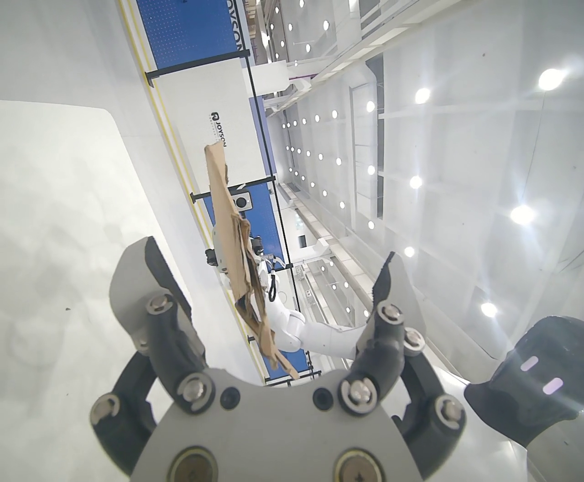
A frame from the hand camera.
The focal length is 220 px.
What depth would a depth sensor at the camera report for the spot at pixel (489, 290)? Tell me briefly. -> About 3.37 meters.
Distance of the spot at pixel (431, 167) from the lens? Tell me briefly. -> Looks like 3.82 meters.
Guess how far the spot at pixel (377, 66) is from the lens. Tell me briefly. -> Estimated at 4.35 meters.
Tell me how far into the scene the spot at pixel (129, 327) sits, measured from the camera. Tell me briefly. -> 0.08 meters or so.
